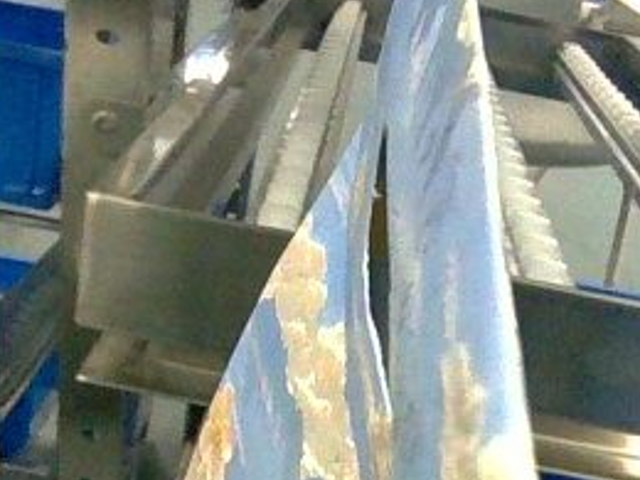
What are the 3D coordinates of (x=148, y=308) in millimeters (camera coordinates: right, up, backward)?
(-84, -35, -488)

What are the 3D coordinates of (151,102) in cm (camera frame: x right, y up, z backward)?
(-9.8, 8.0, -58.3)

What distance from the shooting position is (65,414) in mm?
710

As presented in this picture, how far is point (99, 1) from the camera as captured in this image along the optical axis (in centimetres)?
54.0

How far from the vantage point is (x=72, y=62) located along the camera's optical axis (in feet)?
1.834

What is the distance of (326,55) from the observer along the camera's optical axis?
998 millimetres

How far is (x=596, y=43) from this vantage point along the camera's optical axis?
1.316 m

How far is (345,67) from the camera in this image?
3.277ft

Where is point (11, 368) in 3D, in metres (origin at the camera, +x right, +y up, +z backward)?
(-0.245, -0.103, -0.775)

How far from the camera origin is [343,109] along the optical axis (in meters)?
0.888

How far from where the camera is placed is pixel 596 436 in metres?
0.498

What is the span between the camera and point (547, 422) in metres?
0.497
